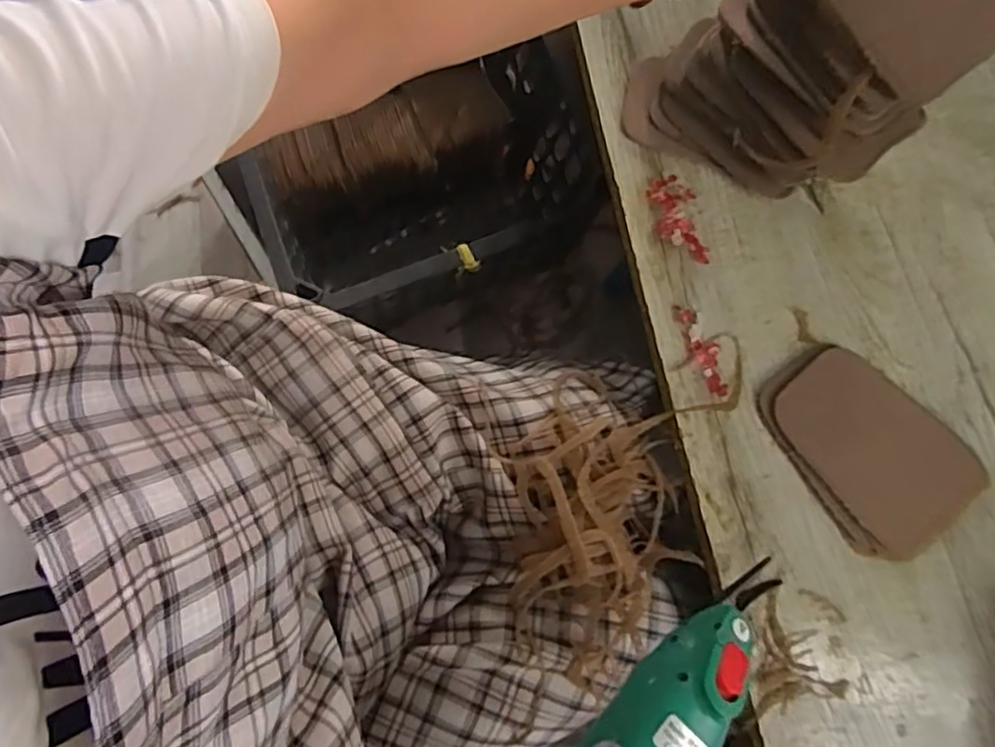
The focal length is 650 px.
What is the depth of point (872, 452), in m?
0.416
